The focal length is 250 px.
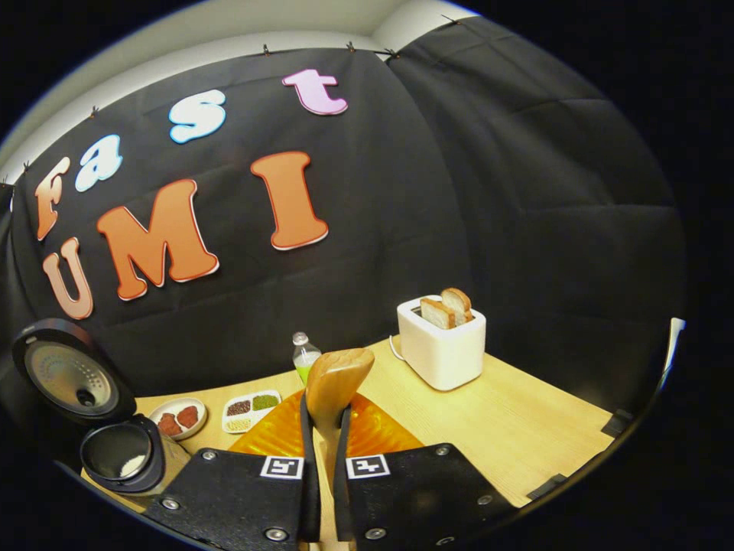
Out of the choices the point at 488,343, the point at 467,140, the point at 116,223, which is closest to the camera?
the point at 116,223

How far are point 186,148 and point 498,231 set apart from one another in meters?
0.987

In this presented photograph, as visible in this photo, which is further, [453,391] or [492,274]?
[492,274]

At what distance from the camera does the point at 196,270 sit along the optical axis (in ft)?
1.764

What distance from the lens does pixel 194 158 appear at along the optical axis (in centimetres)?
48.0

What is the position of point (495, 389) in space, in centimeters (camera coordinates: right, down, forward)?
(27.9, 25.5, 40.1)

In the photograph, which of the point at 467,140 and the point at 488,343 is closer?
the point at 467,140

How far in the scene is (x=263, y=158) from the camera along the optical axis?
1.839 feet

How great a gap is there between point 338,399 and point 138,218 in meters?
0.742

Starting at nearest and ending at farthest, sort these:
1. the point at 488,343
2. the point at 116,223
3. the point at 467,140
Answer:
the point at 116,223 → the point at 467,140 → the point at 488,343

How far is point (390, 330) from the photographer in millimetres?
800

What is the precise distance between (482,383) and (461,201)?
64.5cm

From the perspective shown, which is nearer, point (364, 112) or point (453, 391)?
point (453, 391)

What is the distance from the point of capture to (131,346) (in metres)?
0.474

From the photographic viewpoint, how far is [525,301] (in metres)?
0.673

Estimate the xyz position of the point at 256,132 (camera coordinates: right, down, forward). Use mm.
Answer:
(-293, -479, 536)

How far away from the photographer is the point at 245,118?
51.3 centimetres

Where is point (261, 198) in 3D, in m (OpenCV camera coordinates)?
(-0.276, -0.239, 0.582)

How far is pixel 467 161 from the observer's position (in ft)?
2.260

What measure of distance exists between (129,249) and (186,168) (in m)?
0.313

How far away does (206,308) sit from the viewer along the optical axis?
22.29 inches

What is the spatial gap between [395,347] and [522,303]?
453mm

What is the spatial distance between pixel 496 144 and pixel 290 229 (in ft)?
2.315
